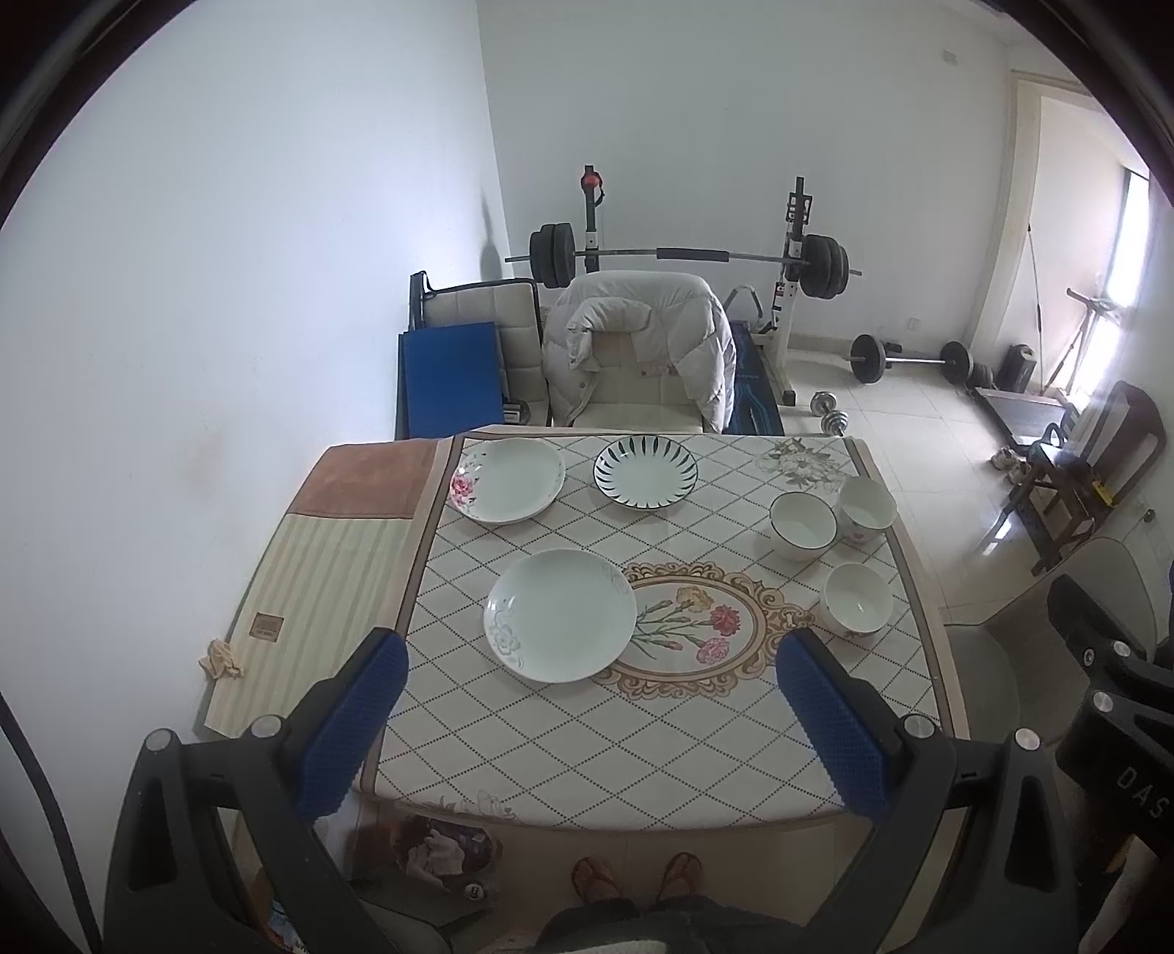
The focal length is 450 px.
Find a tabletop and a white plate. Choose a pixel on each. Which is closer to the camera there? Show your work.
Tabletop: pixel (587, 748), depth ~ 49.0 cm
White plate: pixel (560, 615), depth ~ 61.7 cm
Compare the depths: 49.0 < 61.7
Closer to the camera: tabletop
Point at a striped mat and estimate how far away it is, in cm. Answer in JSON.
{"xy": [322, 579], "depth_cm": 68.1}
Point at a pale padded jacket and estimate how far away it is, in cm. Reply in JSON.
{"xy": [638, 340], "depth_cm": 125.2}
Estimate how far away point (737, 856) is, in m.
0.854
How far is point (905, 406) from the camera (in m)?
2.026
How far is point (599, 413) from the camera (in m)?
1.390
